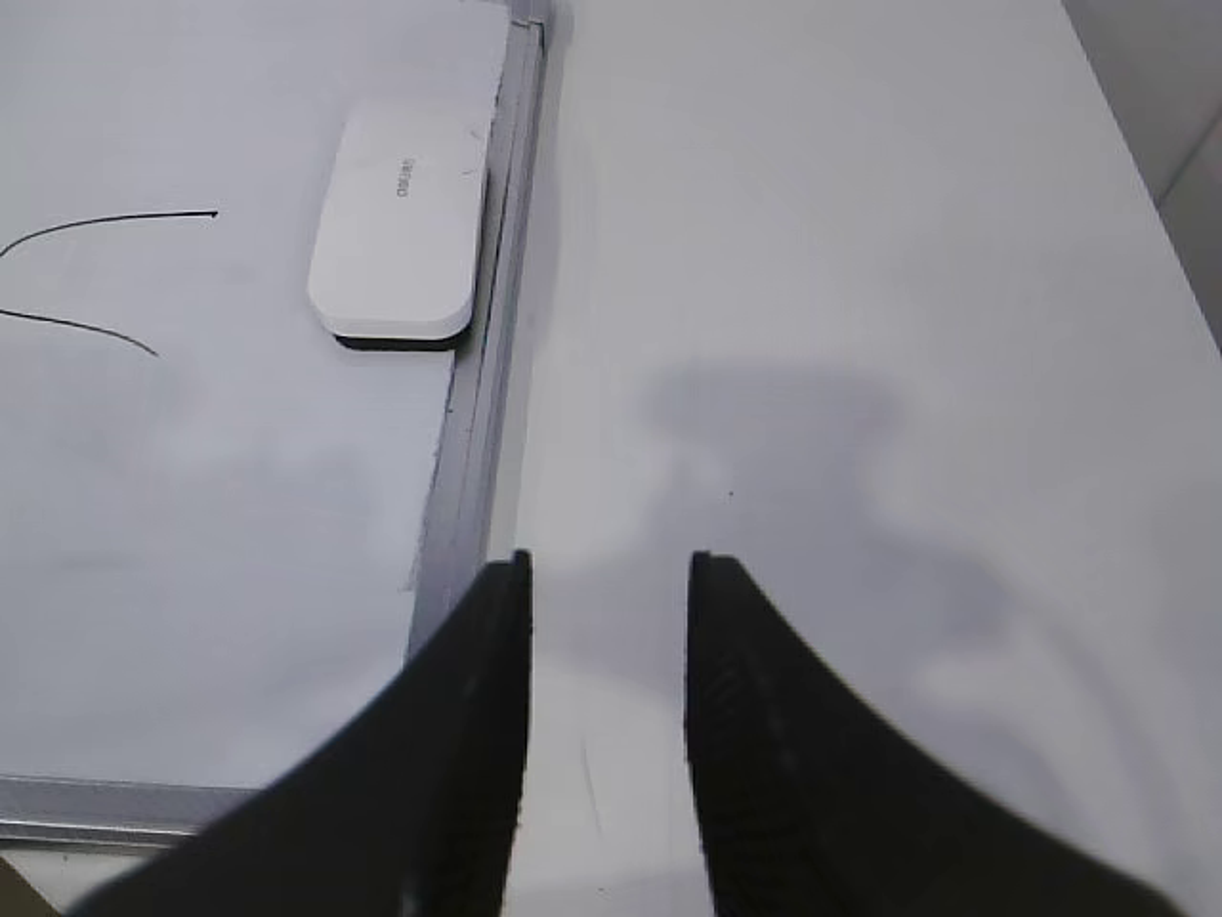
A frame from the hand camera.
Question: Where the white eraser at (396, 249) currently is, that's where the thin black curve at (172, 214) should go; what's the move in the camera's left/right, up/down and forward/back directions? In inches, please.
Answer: Right by 4 inches, then down by 1 inch, then back by 2 inches

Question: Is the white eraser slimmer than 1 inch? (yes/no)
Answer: No

